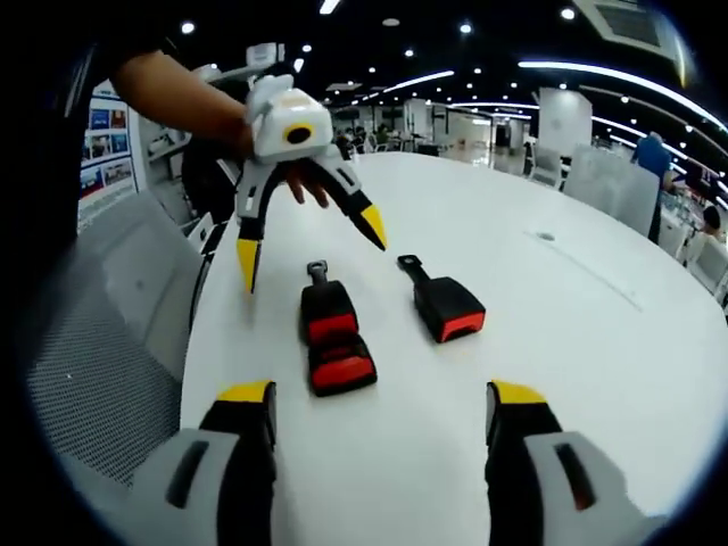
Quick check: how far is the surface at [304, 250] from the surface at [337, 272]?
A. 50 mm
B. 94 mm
B

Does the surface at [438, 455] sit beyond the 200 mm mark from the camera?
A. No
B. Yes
A

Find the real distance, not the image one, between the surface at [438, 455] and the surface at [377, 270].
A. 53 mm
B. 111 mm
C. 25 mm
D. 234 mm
D

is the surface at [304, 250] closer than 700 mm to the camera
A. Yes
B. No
A

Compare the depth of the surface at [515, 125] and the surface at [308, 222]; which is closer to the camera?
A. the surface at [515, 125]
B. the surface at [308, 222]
B

